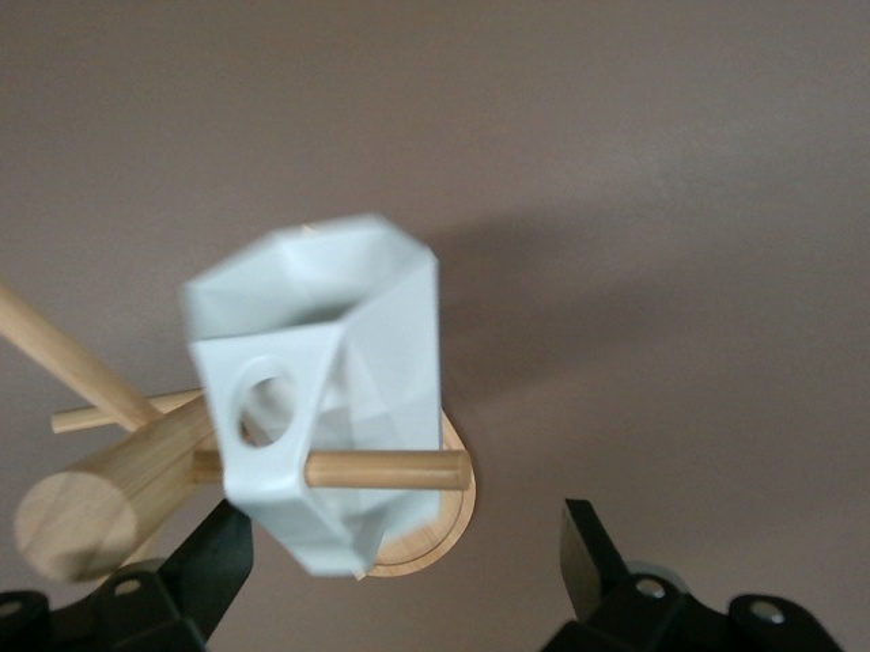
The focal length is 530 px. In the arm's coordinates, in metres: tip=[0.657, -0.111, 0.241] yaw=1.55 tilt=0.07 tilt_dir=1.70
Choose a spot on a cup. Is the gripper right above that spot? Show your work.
Cup: pixel (340, 394)
Going straight down, the gripper lands at: (406, 527)
Error right in the picture ≈ -0.018 m
Error up in the picture ≈ 0.046 m
Picture right, in the arm's axes = (cos(yaw), sin(yaw)) = (cos(1.55), sin(1.55)) = (0.021, 1.000)
Picture up, in the arm's axes = (-sin(yaw), cos(yaw)) = (-1.000, 0.021)
Move = error right × picture right + error up × picture up = -0.018 × (0.021, 1.000) + 0.046 × (-1.000, 0.021) = (-0.046, -0.017) m
Goal = tip + move = (0.657, -0.111) + (-0.046, -0.017) = (0.611, -0.128) m
Length of the move = √((-0.046)² + (-0.017)²) = 0.049 m
Lined up (within 0.02 m)? 0.049 ≥ 0.02, so no
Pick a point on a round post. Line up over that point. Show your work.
Round post: pixel (82, 510)
Going straight down, the gripper lands at: (406, 527)
Error right in the picture ≈ -0.073 m
Error up in the picture ≈ 0.026 m
Picture right, in the arm's axes = (cos(yaw), sin(yaw)) = (cos(1.55), sin(1.55)) = (0.021, 1.000)
Picture up, in the arm's axes = (-sin(yaw), cos(yaw)) = (-1.000, 0.021)
Move = error right × picture right + error up × picture up = -0.073 × (0.021, 1.000) + 0.026 × (-1.000, 0.021) = (-0.028, -0.072) m
Goal = tip + move = (0.657, -0.111) + (-0.028, -0.072) = (0.629, -0.183) m
Length of the move = √((-0.028)² + (-0.072)²) = 0.077 m
Lined up to begin with (within 0.02 m)? 0.077 ≥ 0.02, so no
